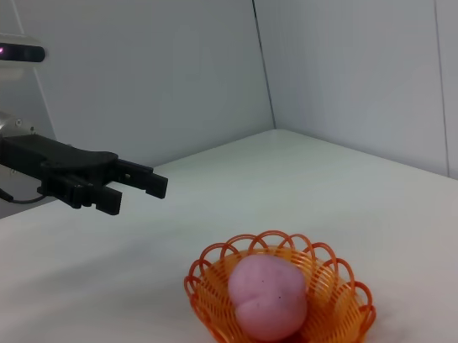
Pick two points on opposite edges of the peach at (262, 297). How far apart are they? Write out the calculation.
Real span ≈ 5.8 cm
Opposite edges: (229, 297), (306, 297)
Span in the image = 306 - 229 = 77 px
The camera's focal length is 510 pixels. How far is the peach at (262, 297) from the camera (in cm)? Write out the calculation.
Distance from the camera = focal length × real span / span in the image = 510 × 5.8 / 77 = 38.4 cm
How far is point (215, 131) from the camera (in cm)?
93.8
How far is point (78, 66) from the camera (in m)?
0.837
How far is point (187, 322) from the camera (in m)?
0.445
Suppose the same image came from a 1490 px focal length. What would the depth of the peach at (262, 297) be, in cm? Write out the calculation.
Distance from the camera = focal length × real span / span in the image = 1490 × 5.8 / 77 = 112.2 cm
